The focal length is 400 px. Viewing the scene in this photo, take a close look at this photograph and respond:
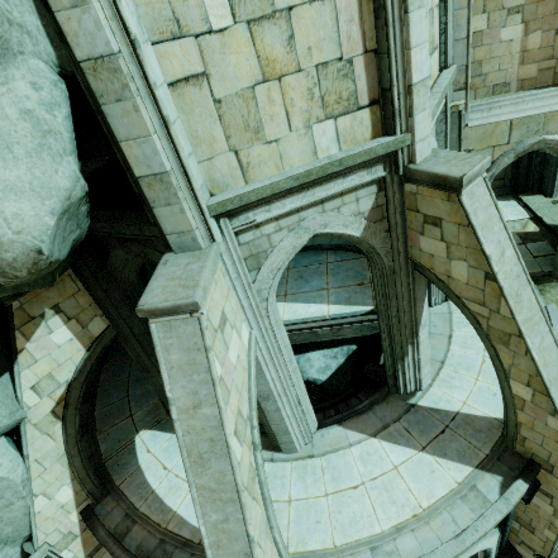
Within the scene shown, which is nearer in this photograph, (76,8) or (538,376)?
(76,8)

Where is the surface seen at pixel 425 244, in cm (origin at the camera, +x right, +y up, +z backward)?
(282, 66, -751)

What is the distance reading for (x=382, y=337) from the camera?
380 inches

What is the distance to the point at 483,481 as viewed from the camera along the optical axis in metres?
8.69

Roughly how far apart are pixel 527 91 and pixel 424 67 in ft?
17.2

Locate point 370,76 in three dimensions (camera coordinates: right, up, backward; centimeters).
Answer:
(142, 311, -605)

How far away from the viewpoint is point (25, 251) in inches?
190

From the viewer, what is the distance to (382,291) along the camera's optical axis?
869cm

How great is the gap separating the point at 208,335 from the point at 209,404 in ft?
3.35

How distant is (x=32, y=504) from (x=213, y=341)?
7.35 m

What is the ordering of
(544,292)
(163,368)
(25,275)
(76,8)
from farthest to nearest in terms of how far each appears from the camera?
(544,292) > (163,368) > (25,275) > (76,8)

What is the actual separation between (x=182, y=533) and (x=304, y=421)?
12.1 ft

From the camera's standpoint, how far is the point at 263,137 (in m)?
6.10

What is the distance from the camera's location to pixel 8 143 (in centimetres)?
444

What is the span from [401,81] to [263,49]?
2142 millimetres

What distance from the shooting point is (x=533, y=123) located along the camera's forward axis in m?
9.40

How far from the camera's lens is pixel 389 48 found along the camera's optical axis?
5658mm

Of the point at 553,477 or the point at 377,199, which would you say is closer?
the point at 377,199

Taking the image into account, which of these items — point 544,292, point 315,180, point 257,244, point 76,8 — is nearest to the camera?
point 76,8

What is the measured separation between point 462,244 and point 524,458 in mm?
5529

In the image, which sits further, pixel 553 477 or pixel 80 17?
pixel 553 477

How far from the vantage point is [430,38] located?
7.65 meters

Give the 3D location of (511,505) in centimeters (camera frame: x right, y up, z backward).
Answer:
(482, -466, -814)
